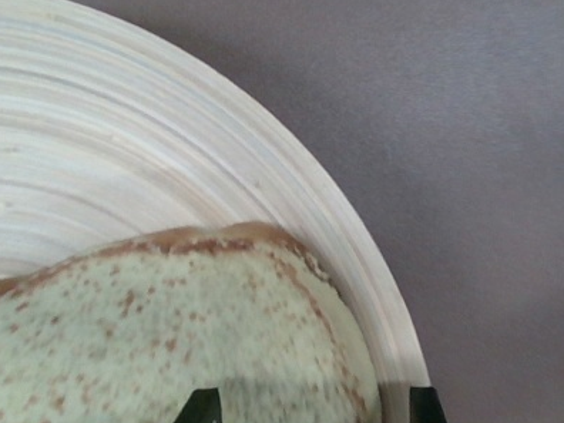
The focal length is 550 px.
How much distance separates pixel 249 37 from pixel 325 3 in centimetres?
3.1

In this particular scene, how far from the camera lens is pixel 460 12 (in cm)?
20.0

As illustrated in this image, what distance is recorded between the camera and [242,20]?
20.7 centimetres

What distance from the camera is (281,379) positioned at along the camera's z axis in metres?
0.159

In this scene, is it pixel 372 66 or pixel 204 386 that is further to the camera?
pixel 372 66

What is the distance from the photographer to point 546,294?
0.202 metres

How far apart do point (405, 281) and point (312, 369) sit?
0.065m

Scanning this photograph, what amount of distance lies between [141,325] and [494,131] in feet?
0.462

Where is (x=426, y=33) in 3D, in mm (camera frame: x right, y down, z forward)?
(54, -67, 201)

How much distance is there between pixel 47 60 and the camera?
0.164 meters

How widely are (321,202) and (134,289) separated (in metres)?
0.059

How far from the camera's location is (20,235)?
0.611 feet

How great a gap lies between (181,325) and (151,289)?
0.044 ft

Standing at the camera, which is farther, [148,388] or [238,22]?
[238,22]

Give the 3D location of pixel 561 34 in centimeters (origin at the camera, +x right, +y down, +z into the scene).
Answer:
(10.6, -6.7, 19.7)

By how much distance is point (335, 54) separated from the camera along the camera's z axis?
205 millimetres

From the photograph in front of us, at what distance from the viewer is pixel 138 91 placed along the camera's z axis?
163 millimetres

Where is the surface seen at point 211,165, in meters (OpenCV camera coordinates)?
(-0.020, -0.013, 0.164)

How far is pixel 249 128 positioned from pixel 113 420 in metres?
0.095

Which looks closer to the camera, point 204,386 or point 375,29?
point 204,386

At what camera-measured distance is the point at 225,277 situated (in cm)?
16.0
